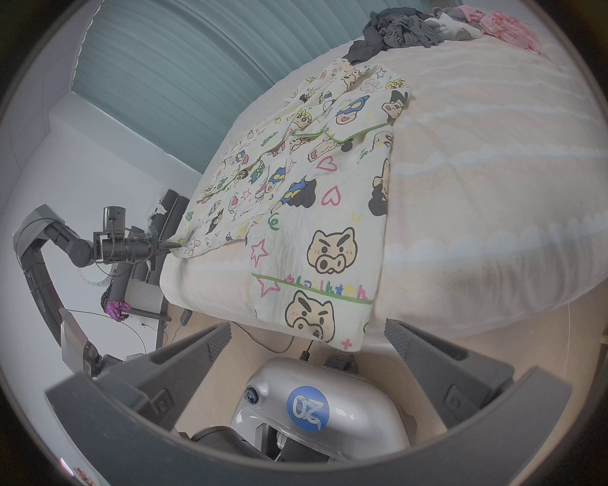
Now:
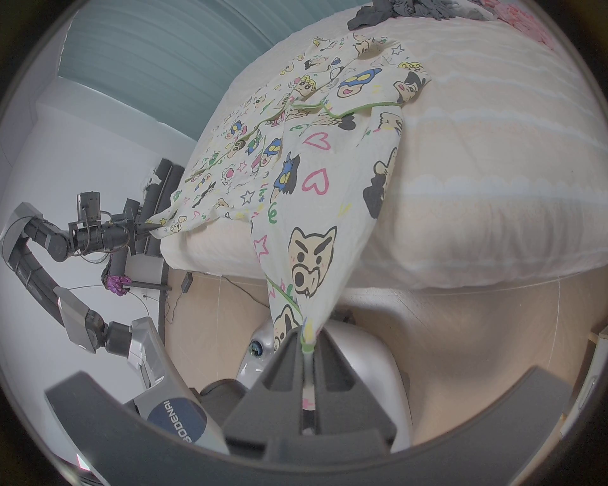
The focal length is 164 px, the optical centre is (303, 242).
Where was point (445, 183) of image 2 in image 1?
[445, 248]
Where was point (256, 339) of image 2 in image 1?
[252, 385]
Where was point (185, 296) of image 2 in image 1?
[184, 329]
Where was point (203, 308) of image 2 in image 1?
hidden
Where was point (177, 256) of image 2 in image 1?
[174, 292]
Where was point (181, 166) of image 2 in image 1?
[186, 197]
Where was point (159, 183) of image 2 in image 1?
[164, 214]
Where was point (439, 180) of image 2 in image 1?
[438, 245]
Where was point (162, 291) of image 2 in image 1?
[161, 321]
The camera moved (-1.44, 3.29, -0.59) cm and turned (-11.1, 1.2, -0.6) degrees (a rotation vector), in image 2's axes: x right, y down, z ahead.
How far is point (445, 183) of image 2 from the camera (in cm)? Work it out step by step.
Same point in image 1: (445, 248)
Lens distortion: too large to triangulate
Depth by eye ≈ 9.6 cm
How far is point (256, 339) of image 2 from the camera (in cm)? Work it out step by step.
Same point in image 1: (252, 385)
Lens distortion: too large to triangulate
Depth by eye ≈ 38.0 cm
